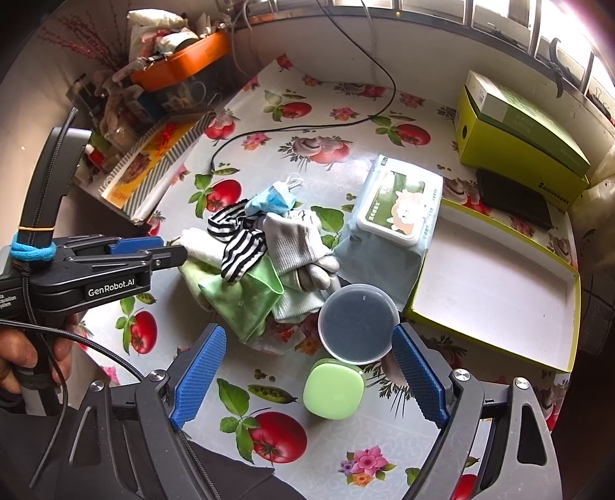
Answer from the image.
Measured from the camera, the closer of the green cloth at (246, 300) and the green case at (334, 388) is the green case.
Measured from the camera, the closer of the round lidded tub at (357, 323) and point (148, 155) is the round lidded tub at (357, 323).
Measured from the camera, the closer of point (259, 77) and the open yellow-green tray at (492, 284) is the open yellow-green tray at (492, 284).
